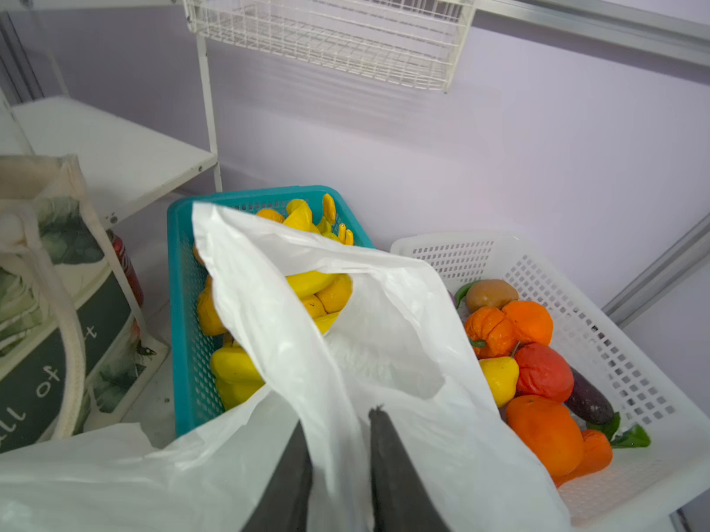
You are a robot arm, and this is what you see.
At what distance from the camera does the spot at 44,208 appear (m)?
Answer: 0.187 metres
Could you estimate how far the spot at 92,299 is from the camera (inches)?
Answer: 10.1 inches
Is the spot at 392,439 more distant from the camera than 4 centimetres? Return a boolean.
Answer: true
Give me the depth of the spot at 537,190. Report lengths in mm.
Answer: 488 millimetres
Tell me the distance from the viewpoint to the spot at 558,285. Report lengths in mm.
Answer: 478 millimetres
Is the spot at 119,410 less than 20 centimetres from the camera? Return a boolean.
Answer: false
